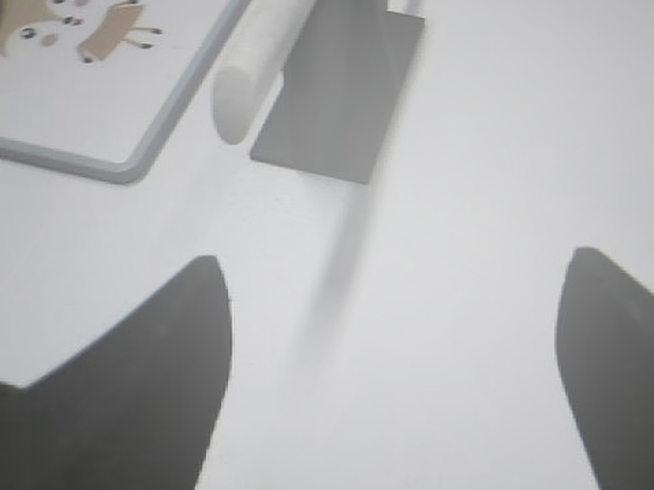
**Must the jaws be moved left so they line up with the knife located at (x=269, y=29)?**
yep

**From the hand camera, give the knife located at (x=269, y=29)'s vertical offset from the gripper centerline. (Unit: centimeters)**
up: 0.9 cm

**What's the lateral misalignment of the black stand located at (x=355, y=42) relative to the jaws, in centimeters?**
left: 2.1 cm

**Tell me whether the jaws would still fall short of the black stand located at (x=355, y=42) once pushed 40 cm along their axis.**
nope

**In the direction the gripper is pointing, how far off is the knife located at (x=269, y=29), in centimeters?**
about 18.3 cm

